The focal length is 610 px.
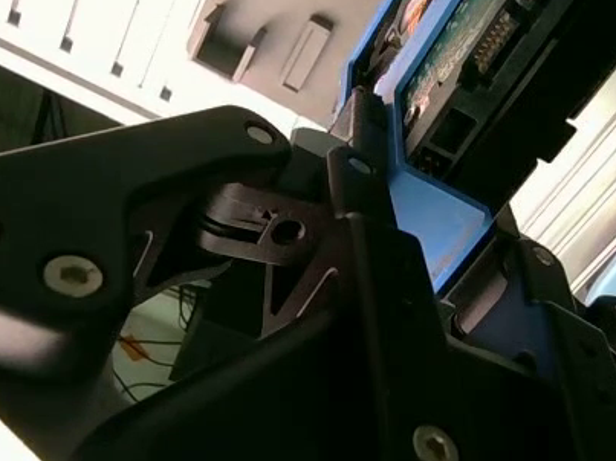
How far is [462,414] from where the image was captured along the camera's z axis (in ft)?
0.24

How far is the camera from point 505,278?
12.1cm

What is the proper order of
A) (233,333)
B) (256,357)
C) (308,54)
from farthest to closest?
1. (233,333)
2. (308,54)
3. (256,357)

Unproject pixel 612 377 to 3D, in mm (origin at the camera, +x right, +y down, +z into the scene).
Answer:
(47, 23, 90)

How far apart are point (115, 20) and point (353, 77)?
30.6 centimetres

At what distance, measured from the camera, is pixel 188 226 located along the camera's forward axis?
0.10 meters

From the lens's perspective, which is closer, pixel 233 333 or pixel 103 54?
pixel 103 54

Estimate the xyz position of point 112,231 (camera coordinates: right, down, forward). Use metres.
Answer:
(-0.024, 0.000, 0.079)

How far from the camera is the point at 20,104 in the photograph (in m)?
1.41

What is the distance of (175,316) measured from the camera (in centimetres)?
153.0

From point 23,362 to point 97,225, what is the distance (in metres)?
0.02

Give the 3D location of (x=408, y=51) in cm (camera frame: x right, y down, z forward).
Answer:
(2.7, -4.9, 16.0)

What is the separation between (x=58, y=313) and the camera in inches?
2.66

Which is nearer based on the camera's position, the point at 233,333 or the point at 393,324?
the point at 393,324

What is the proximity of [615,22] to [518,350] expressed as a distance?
2.60 inches

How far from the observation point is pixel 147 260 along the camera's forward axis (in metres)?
0.10

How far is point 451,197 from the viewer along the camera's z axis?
0.13 meters

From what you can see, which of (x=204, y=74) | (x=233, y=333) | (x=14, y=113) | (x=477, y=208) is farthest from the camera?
(x=14, y=113)

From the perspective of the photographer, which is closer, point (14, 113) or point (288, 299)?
point (288, 299)

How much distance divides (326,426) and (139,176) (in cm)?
4.4

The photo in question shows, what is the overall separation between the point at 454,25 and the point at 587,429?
0.10 m

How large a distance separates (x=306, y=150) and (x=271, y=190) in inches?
0.67

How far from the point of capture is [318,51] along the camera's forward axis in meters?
0.43
